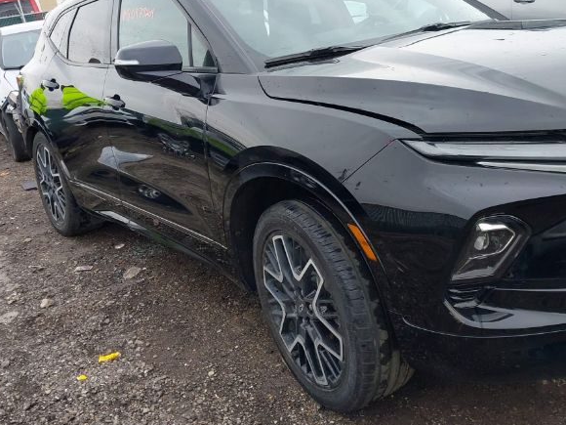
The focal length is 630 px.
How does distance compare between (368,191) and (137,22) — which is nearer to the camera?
(368,191)

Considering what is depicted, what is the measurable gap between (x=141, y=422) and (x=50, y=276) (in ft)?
6.56

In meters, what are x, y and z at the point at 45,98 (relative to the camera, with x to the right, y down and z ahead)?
(-1.64, -0.80, 4.43)

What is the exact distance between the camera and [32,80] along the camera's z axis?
4.75m

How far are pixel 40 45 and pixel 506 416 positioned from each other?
4.25 meters

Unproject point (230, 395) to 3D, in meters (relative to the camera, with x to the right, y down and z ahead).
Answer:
(-0.22, 0.78, 2.74)

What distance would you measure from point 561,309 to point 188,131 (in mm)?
1704

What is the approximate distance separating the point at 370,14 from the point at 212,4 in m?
0.77

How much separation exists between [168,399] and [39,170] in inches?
114

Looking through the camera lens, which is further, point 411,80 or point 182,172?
point 182,172

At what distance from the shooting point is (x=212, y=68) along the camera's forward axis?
2722 millimetres

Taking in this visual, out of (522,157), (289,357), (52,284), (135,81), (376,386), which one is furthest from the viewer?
(52,284)

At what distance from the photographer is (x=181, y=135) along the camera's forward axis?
2.85 m

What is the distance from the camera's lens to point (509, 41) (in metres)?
2.34

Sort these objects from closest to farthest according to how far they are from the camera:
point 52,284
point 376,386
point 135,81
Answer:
1. point 376,386
2. point 135,81
3. point 52,284

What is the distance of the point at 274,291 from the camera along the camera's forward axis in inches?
103

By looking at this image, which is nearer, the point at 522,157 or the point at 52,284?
the point at 522,157

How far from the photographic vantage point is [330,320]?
2.33 meters

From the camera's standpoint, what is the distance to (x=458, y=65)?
212 cm

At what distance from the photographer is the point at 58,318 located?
3.75 m

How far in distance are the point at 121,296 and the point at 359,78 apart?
233 centimetres

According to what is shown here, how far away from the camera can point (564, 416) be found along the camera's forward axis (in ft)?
7.53

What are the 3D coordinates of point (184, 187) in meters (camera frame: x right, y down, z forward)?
(-0.45, -0.12, 2.95)
